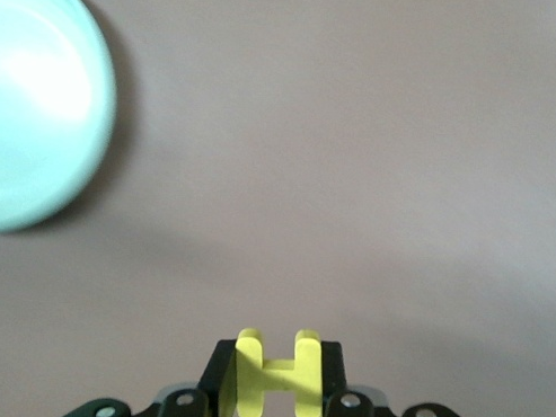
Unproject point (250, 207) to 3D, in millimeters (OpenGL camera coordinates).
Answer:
(-20, 0, -337)

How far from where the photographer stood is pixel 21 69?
337mm

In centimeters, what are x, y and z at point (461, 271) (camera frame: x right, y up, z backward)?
(14.3, -4.9, -33.1)

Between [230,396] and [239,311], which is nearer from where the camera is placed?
[230,396]

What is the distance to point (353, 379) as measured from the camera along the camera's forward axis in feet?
1.11

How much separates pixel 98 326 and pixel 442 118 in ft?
1.02

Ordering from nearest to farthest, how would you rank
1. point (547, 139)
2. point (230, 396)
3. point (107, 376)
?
point (230, 396), point (547, 139), point (107, 376)

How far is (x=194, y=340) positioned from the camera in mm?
344

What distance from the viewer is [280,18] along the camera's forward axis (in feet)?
1.08

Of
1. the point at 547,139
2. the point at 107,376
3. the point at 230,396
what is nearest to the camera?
the point at 230,396

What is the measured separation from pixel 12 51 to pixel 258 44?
18.2 cm

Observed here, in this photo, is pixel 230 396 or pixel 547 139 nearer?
pixel 230 396

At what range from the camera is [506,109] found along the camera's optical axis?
0.32 metres

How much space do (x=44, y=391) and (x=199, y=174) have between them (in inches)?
8.34

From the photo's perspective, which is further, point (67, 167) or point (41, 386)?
point (41, 386)

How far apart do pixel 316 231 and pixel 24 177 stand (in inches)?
8.80

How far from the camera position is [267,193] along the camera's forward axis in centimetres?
33.6

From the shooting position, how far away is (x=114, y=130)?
1.114ft

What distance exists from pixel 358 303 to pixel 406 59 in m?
0.19

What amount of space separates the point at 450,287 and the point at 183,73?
263 millimetres

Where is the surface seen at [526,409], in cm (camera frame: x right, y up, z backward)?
(19.8, -16.1, -33.2)

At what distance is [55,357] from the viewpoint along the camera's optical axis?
351mm

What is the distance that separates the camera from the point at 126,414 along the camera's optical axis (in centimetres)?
11.6
